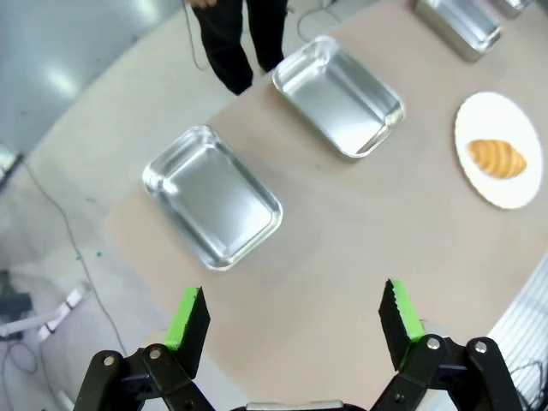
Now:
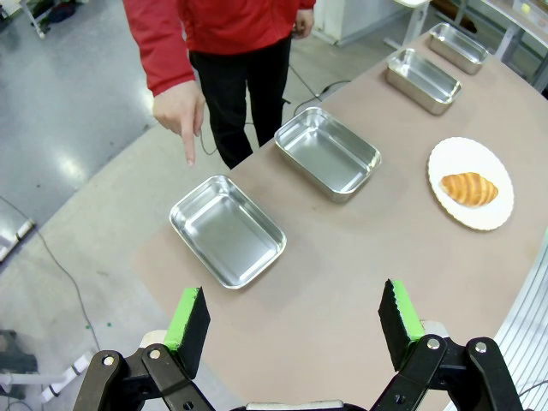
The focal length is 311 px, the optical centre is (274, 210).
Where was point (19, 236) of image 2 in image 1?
[5, 170]
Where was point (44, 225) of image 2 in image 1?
[30, 155]
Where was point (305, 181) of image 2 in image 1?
[309, 130]
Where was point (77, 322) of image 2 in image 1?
[67, 254]
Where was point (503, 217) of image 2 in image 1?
[527, 195]
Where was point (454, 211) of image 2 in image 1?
[478, 182]
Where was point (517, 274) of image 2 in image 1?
[531, 262]
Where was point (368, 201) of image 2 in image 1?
[383, 161]
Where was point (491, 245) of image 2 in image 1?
[511, 226]
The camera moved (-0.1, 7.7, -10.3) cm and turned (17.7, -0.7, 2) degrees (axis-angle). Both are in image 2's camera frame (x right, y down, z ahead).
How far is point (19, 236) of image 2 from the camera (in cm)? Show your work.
Match in image 1: (5, 170)
Lens distortion: too large to triangulate
Depth ≈ 152.5 cm
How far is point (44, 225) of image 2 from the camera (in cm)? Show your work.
Match in image 1: (30, 155)
Lens distortion: too large to triangulate
Depth ≈ 158.9 cm
